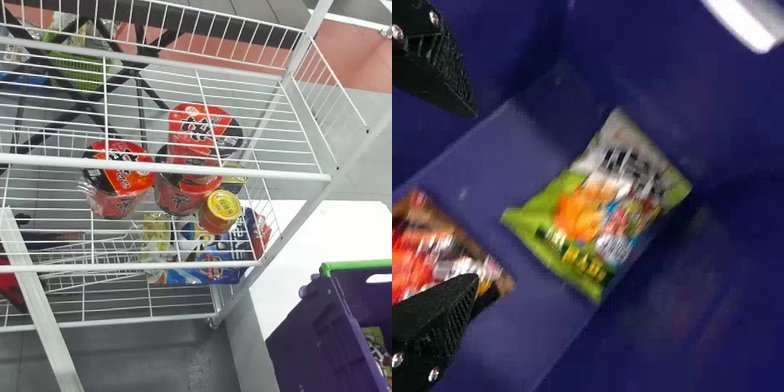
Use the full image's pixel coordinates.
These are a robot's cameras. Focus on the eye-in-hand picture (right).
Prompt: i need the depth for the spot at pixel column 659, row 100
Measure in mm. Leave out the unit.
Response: 380

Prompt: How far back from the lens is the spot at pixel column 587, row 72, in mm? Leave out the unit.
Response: 447

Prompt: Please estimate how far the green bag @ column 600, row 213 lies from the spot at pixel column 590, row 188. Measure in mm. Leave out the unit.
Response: 36

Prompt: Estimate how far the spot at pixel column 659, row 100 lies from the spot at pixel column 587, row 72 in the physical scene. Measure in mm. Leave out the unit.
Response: 123

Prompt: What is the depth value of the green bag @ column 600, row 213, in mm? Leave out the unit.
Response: 414

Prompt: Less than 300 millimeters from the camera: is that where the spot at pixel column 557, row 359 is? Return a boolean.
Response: false

